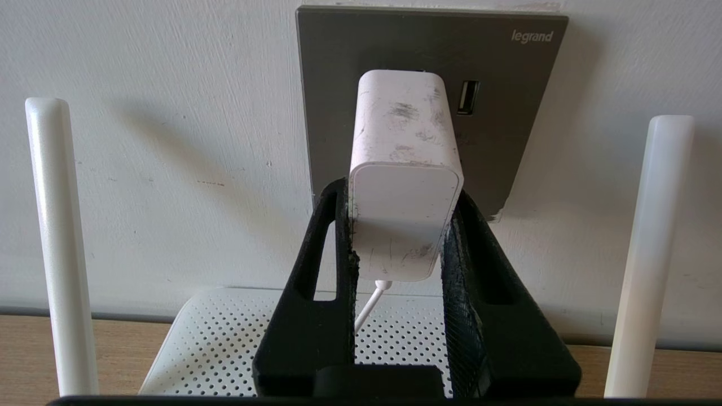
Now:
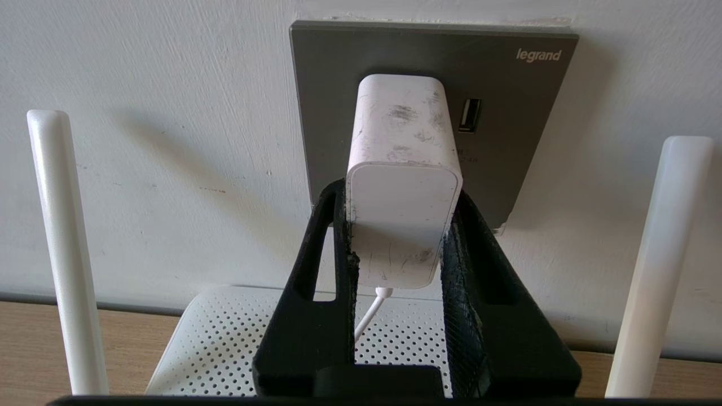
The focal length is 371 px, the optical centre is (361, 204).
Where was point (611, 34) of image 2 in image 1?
[597, 19]
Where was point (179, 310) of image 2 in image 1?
[170, 317]
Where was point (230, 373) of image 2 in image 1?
[227, 373]
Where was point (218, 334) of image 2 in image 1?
[213, 335]
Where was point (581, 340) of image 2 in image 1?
[578, 334]
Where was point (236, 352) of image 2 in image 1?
[233, 352]
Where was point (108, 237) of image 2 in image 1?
[99, 238]
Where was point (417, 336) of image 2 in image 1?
[417, 331]
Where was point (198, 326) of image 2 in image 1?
[192, 327]
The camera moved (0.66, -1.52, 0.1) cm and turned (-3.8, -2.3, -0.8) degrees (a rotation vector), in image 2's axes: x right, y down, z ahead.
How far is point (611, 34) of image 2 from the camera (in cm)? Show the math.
In image 1: (597, 19)
Lens distortion: small
Corrected for the turn = (597, 19) rotated by (3.8, 2.3, 0.8) degrees = (631, -15)
Disparity in y = -15 - 34 = -49 px
Pixels from centre = -15 - 204 = -219 px
Depth = (focal length * move down - pixels from centre * move ahead) / disparity = (371 * (-1.52) - (-219) * 0.1) / (-49) = (-563.92 - (-21.9)) / (-49) = -542.02 / (-49) = 11.1 cm
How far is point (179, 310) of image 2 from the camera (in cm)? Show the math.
In image 1: (170, 317)
Lens distortion: small
Corrected for the turn = (170, 317) rotated by (3.8, 2.3, 0.8) degrees = (190, 286)
Disparity in y = 286 - 310 = -24 px
Pixels from centre = 286 - 204 = 82 px
Depth = (focal length * move down - pixels from centre * move ahead) / disparity = (371 * (-1.52) - 82 * 0.1) / (-24) = (-563.92 - 8.2) / (-24) = -572.12 / (-24) = 23.8 cm
